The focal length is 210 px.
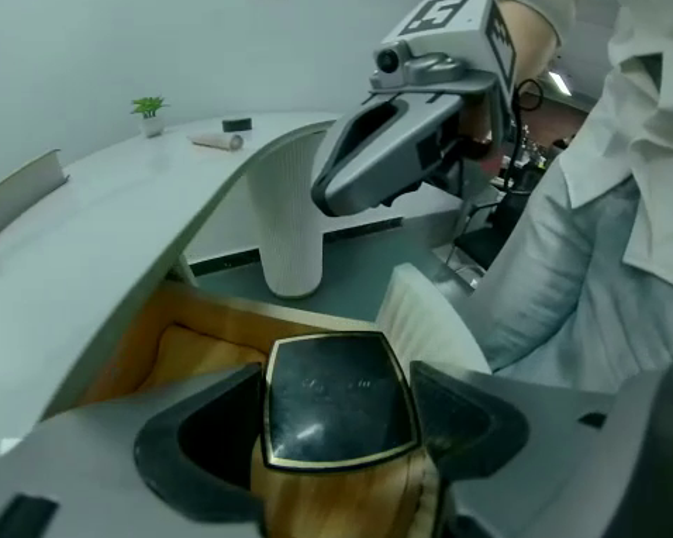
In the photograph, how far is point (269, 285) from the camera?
979 mm

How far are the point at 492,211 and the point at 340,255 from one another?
116.5 cm

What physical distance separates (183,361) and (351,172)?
288mm

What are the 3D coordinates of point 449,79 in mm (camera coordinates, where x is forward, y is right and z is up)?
(97, 73, 120)

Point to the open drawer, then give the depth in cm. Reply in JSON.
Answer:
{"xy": [168, 324], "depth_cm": 23.9}

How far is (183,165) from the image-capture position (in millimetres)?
149

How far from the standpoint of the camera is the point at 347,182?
10.6cm

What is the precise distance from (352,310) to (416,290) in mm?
853

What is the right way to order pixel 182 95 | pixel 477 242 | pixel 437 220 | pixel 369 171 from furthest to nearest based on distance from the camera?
pixel 437 220 → pixel 477 242 → pixel 182 95 → pixel 369 171

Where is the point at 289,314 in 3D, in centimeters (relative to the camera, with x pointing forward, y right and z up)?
(19.6, -4.4, -4.4)

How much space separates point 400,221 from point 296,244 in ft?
2.97

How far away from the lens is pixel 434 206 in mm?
1490

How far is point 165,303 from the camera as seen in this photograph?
0.22 metres

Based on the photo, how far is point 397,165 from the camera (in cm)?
10.9

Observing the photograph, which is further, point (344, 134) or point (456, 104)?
point (344, 134)

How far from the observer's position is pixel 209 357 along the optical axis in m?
0.23

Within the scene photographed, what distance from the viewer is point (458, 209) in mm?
1632

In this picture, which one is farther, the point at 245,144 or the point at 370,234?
the point at 370,234
